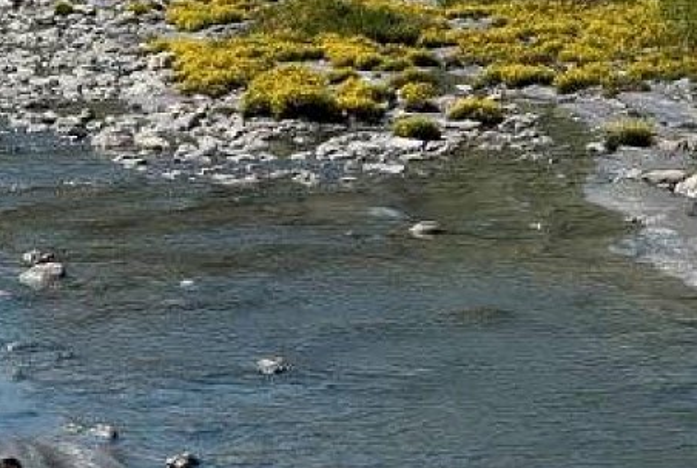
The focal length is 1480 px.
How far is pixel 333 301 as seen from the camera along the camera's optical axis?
64.4 ft

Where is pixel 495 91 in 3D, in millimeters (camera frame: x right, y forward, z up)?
(3213, 32493, 3101)

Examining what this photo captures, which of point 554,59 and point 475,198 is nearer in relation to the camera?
point 475,198

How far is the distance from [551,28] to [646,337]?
21.8m

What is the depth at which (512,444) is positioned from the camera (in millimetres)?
15202

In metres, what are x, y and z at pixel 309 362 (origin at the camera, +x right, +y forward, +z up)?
(-0.46, 17.39, -1.50)

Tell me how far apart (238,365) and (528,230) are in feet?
22.9

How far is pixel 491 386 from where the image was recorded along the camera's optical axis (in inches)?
659

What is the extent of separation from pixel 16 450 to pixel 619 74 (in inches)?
844

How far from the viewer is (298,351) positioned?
58.2ft

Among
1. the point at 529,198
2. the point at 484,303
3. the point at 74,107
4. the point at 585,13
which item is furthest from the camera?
the point at 585,13

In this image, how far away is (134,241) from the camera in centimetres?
2235

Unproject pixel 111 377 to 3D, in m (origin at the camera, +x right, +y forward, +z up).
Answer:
(-2.70, 16.87, -1.64)

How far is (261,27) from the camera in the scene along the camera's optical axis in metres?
40.4

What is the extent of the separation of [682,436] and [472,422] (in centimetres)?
212

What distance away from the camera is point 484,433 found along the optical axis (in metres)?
15.4

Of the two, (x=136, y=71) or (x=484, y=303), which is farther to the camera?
(x=136, y=71)

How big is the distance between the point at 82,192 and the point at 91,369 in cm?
846

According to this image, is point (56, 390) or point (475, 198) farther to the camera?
point (475, 198)

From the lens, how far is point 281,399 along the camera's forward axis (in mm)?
16255

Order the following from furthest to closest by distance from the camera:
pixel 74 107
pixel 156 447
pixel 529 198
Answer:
pixel 74 107
pixel 529 198
pixel 156 447

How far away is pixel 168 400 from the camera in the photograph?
53.1ft

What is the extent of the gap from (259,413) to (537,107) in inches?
658
